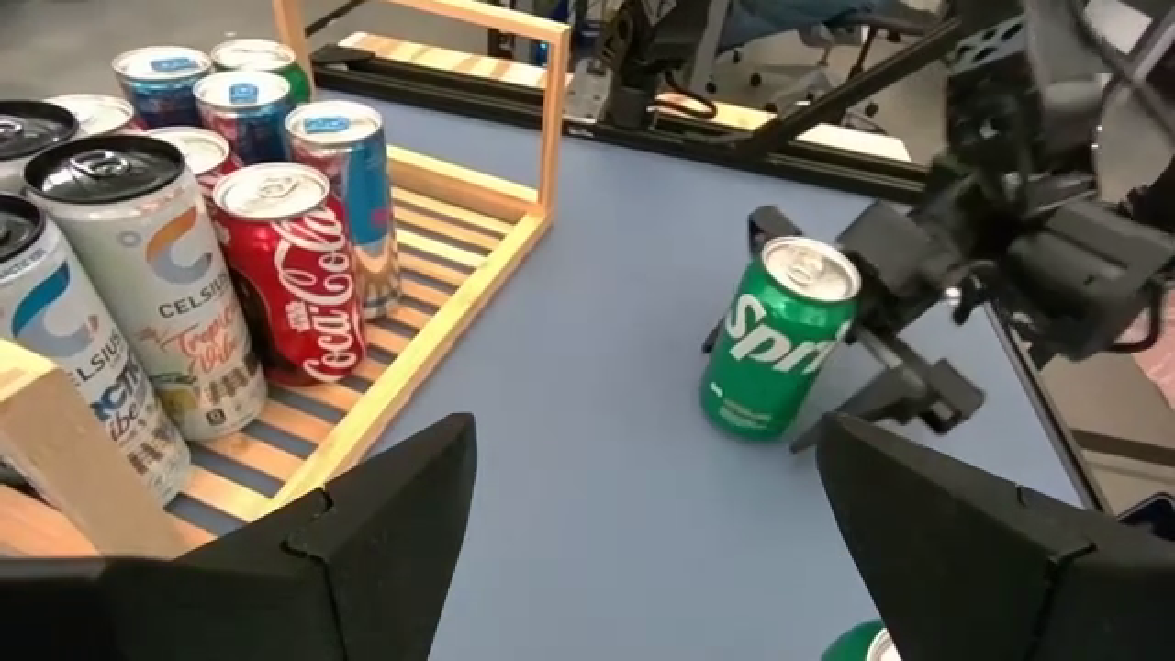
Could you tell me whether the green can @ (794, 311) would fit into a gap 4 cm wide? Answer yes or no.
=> no
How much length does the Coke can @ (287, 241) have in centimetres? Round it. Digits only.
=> 13
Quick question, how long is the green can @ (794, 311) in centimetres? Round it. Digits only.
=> 13
